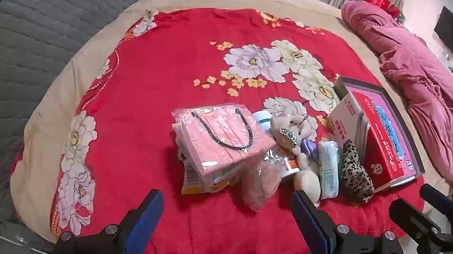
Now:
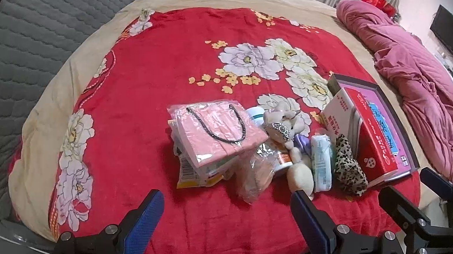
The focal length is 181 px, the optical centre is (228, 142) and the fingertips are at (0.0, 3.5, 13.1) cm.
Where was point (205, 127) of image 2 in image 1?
[211, 132]
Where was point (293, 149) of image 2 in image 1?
[301, 155]
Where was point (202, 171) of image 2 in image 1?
[207, 178]
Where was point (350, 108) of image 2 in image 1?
[357, 112]
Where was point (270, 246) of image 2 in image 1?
[275, 253]
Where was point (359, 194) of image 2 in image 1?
[365, 201]
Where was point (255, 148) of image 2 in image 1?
[262, 155]
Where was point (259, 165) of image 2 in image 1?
[266, 172]
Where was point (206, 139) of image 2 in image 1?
[212, 145]
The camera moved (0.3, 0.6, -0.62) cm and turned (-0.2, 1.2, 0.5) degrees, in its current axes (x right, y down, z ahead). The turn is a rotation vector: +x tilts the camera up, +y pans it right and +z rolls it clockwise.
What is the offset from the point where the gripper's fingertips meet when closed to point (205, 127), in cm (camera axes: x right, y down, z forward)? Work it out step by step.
Match in image 1: (211, 132)
Lens distortion: small
With the camera's turn undone = (211, 132) rotated by (0.2, -1.2, -0.5) degrees = (207, 132)
Disparity in y = 132 - 127 = 5 px, too small to triangulate
Depth: about 20.0 cm
Right of the camera: about -2.6 cm
Down from the camera: about -1.8 cm
Offset = (right, down, depth) - fingertips = (-2.6, -1.8, 20.0) - (0.0, 3.5, 13.1) = (-2.6, -5.3, 6.9) cm
Between the fingers? no
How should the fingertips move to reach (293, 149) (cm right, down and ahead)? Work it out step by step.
Match in image 1: (301, 155)
Lens distortion: small
With the camera's turn undone = (301, 155) rotated by (0.2, -1.2, -0.5) degrees = (297, 154)
Disparity in y = 154 - 149 = 5 px, too small to triangulate
Depth: about 24.3 cm
Right of the camera: about 9.1 cm
Down from the camera: about 0.9 cm
Offset = (right, down, depth) - fingertips = (9.1, 0.9, 24.3) - (0.0, 3.5, 13.1) = (9.1, -2.6, 11.2) cm
Between the fingers? no
